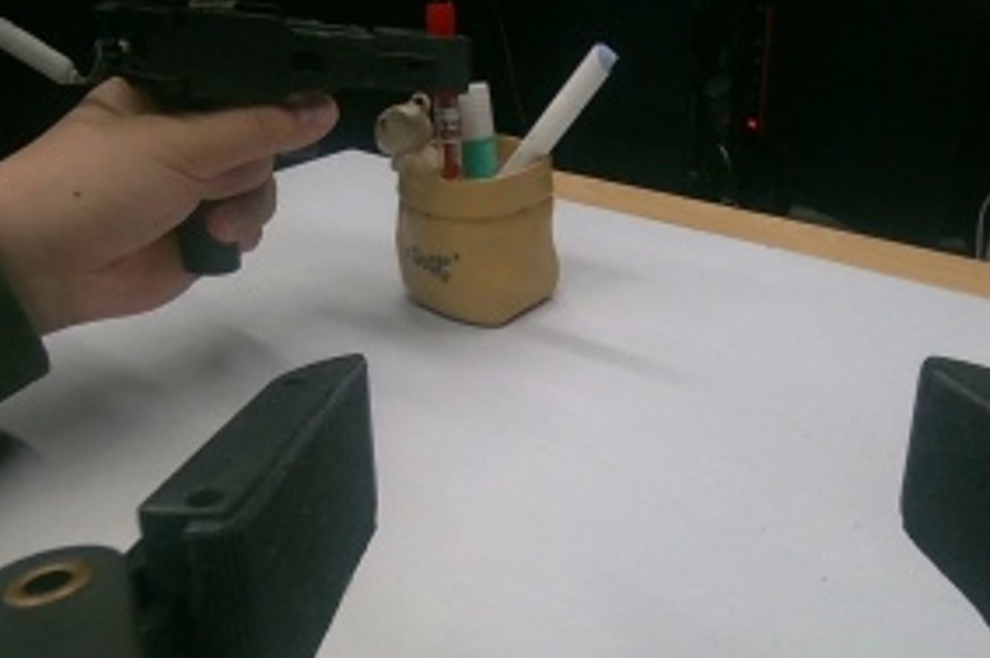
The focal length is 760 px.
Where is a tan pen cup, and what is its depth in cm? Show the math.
Position in the image: (477, 243)
Opposite edges: (397, 250), (550, 239)
Apparent size = sqrt((550 - 397)^2 + (250 - 239)^2) = 153 px
True size: about 7.8 cm
Distance from the camera = focal length * true size / apparent size = 760 * 7.8 / 153 = 38.7 cm
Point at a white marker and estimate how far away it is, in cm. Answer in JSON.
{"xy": [589, 75], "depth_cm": 33.5}
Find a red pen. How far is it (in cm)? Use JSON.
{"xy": [439, 26], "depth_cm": 33.7}
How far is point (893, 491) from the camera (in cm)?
26.8
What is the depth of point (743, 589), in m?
0.233
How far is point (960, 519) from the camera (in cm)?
8.8
